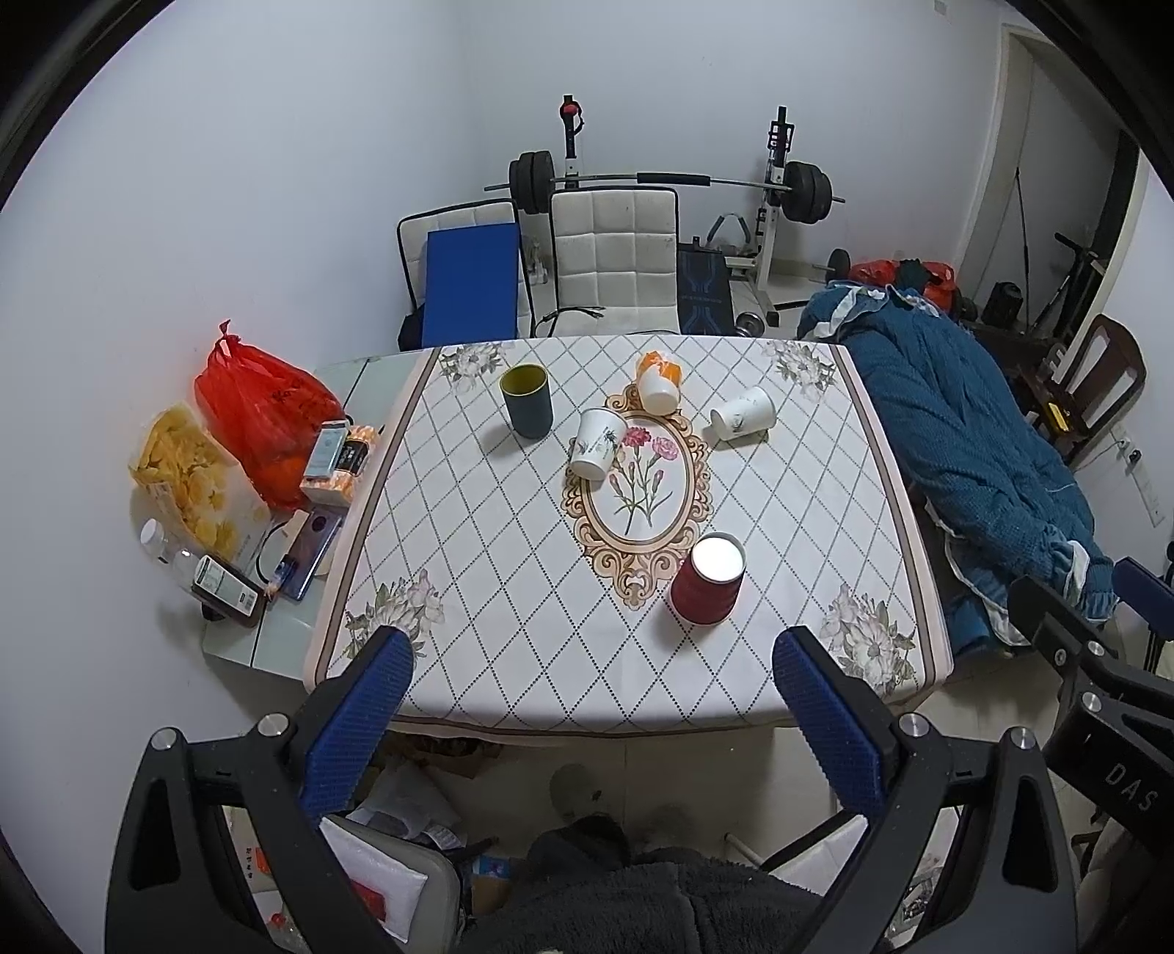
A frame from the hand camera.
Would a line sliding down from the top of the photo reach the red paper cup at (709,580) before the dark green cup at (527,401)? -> No
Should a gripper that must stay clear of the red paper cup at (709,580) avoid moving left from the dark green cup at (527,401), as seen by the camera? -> No
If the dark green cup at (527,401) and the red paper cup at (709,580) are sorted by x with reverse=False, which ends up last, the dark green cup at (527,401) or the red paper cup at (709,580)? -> The red paper cup
